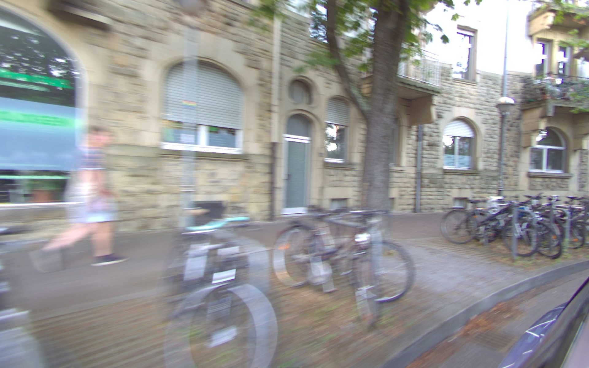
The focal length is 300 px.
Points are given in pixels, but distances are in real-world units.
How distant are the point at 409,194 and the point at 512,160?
18.1ft

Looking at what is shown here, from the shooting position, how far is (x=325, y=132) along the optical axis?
366 inches

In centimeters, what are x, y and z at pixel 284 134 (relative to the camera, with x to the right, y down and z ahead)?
(-17, -123, 841)

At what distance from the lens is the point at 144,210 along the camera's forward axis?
20.4 ft

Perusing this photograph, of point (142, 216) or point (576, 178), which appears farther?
point (576, 178)

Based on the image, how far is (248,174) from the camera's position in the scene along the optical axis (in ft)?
25.2

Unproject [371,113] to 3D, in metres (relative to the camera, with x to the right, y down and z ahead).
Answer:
(1.46, -1.17, 5.53)

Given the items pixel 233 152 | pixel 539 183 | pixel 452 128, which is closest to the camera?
pixel 233 152

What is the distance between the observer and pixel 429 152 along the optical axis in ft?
37.9

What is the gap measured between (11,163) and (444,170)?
12443 mm

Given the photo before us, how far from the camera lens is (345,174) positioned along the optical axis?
32.0 ft

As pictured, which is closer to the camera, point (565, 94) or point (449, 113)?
point (449, 113)

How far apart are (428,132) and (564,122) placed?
24.0ft

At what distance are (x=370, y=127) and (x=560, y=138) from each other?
49.6 ft

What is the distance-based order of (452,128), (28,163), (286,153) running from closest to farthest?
(28,163) → (286,153) → (452,128)

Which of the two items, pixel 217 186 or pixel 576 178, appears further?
pixel 576 178

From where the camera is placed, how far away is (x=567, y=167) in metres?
13.9

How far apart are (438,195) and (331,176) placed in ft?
16.4

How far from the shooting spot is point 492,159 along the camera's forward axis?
1269 centimetres

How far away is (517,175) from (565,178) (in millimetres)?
2481

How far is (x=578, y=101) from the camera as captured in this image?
40.6 feet

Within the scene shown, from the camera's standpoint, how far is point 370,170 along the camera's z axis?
5.57 metres

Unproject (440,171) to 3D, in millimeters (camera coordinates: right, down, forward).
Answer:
(5726, -314, 11654)
